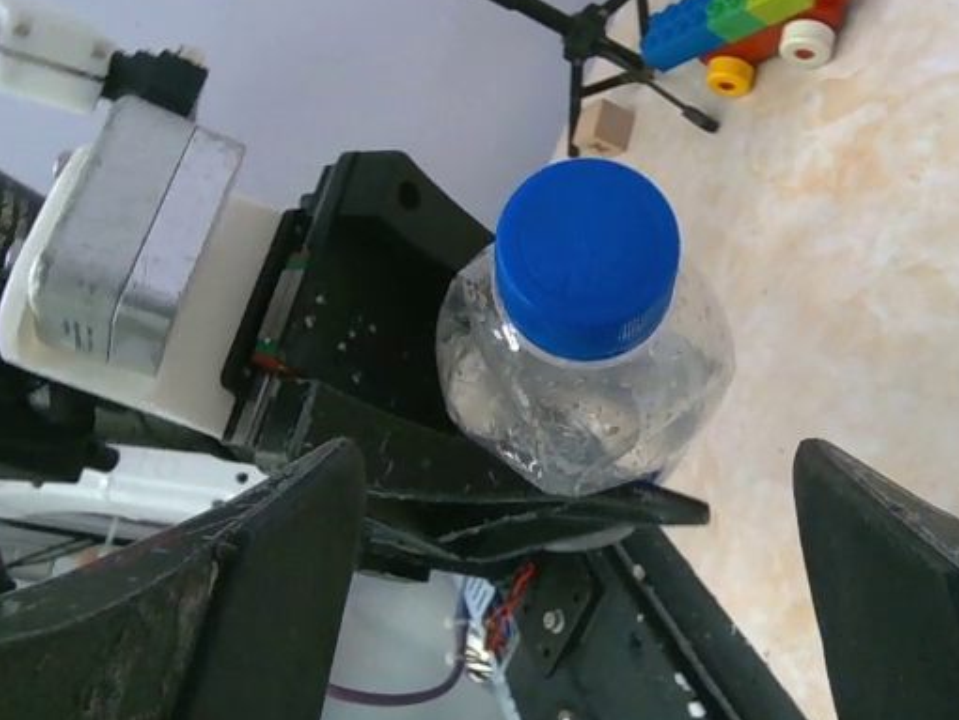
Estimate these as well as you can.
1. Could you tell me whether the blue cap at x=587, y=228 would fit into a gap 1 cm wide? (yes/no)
No.
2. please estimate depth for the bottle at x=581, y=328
About 12.2 cm.
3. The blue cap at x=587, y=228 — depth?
About 12.4 cm.
